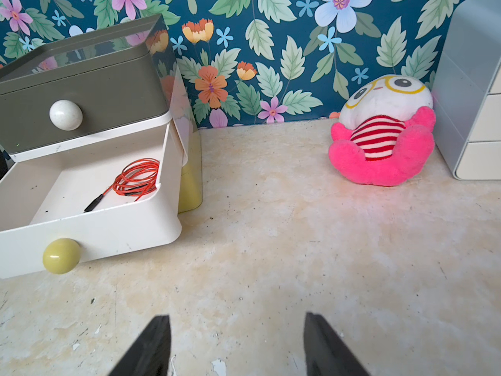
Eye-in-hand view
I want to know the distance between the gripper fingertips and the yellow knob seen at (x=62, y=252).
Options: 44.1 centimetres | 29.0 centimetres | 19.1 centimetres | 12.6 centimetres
19.1 centimetres
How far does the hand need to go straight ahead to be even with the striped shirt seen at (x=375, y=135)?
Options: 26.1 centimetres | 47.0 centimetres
26.1 centimetres
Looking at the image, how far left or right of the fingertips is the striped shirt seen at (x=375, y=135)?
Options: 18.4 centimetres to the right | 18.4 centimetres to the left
18.4 centimetres to the right
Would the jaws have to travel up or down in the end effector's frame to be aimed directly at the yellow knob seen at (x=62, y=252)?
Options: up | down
down
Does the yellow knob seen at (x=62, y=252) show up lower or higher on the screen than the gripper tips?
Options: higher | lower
higher
